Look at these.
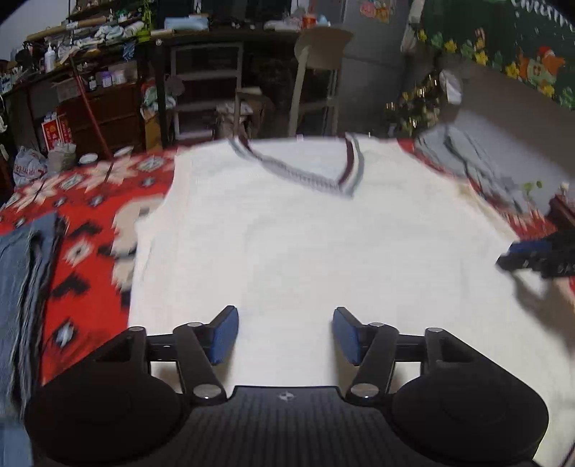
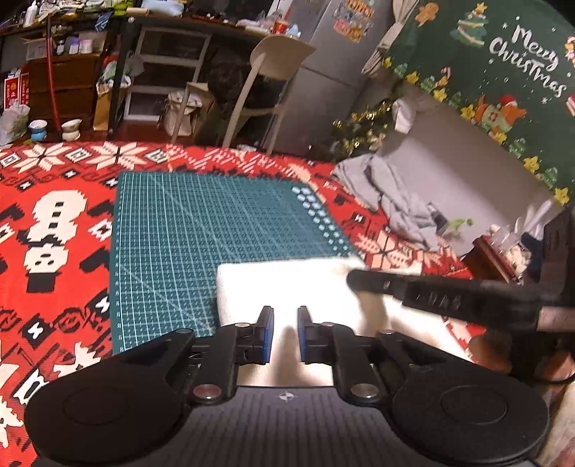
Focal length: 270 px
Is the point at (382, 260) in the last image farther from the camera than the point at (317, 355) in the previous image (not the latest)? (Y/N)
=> Y.
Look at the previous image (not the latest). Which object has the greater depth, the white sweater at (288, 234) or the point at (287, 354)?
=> The white sweater at (288, 234).
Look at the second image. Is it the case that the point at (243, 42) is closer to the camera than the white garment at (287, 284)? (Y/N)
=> N.
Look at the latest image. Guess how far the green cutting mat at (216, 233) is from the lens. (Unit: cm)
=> 27.8 centimetres.
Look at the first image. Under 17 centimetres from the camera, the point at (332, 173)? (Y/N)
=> N.
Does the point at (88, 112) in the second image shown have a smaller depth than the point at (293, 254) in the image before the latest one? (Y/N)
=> N.
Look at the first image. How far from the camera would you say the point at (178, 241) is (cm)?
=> 20.7 centimetres.
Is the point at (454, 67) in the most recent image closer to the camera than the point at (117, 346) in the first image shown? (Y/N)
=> N.
